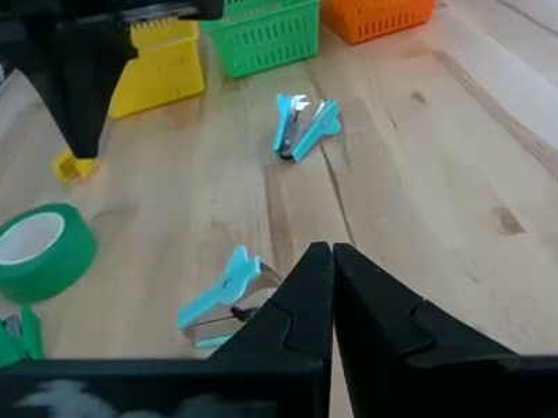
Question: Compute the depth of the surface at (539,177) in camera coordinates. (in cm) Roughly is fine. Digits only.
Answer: 25

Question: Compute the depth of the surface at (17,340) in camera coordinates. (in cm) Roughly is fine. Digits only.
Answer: 23

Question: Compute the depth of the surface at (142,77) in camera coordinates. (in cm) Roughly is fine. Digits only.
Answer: 39

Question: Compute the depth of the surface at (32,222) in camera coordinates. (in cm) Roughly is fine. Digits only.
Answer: 28

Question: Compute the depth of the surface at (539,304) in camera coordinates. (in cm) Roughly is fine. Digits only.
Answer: 19

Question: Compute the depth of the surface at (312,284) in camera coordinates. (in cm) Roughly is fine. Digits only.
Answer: 8

